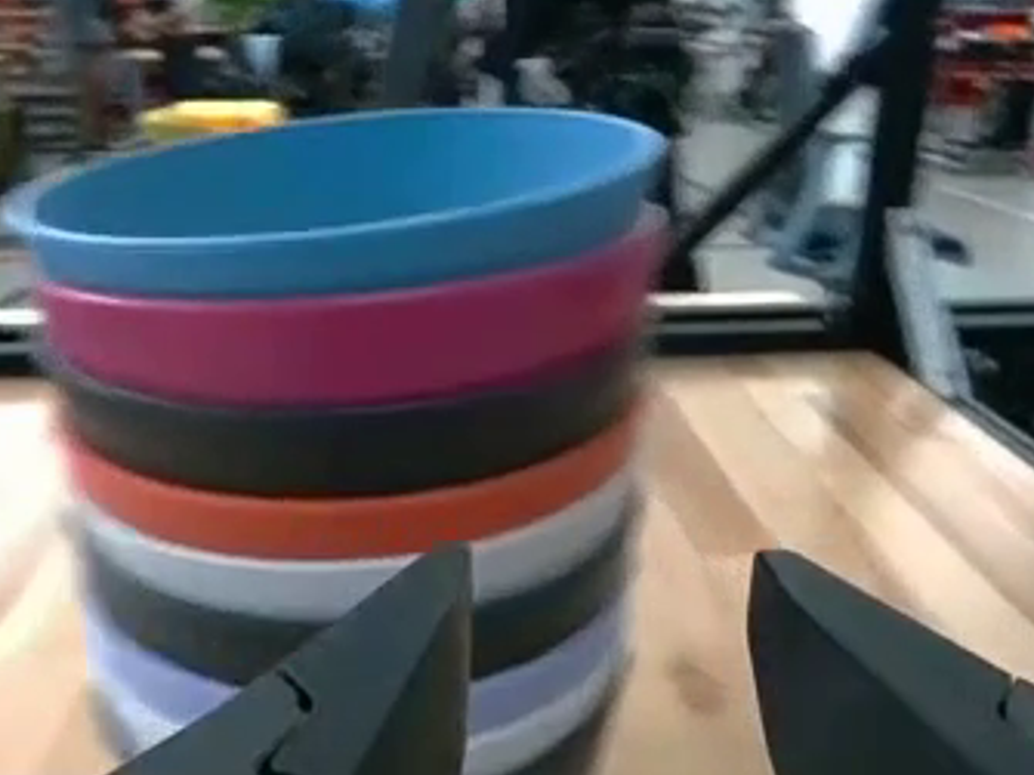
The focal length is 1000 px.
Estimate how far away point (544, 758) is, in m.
0.233
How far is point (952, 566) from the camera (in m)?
0.482
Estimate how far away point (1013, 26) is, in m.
5.261
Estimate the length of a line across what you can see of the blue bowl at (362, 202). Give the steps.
Real span ~ 12.7 cm
Edge pixels: (22, 237), (651, 174)
Apparent span = sqrt((651 - 22)**2 + (237 - 174)**2) = 632 px
